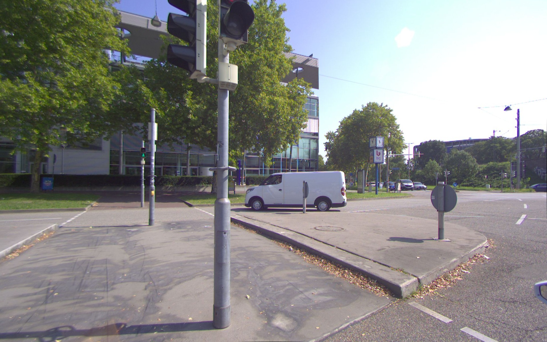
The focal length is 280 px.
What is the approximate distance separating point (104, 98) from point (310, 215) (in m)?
15.0

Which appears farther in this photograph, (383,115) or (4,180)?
(383,115)

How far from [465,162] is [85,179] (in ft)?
230

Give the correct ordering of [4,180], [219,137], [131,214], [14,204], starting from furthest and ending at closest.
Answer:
[4,180] → [14,204] → [131,214] → [219,137]

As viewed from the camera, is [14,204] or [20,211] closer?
[20,211]

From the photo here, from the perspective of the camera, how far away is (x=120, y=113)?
64.4 ft

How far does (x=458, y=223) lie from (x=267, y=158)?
62.9 ft

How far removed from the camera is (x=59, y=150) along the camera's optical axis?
34.5 m

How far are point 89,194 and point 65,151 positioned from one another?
67.0ft

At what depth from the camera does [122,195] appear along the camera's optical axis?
20593mm

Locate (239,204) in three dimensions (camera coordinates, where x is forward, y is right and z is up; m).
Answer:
(16.28, -2.11, -1.77)

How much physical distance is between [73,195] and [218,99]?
20.3m

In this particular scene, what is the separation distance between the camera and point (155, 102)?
1783 cm

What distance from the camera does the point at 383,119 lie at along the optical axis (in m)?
48.7

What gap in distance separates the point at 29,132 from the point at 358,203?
18.9 m

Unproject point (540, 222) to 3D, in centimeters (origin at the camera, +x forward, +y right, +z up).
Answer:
(896, 846, -152)

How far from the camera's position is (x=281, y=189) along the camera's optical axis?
13.6 metres

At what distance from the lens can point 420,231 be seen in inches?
263

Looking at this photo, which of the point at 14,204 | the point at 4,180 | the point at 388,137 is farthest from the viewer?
the point at 388,137

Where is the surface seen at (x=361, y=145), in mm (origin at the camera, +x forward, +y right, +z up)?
(51041, 15538, 4860)

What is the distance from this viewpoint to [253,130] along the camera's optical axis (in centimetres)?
2086

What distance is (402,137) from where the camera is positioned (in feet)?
170

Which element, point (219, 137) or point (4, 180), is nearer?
point (219, 137)
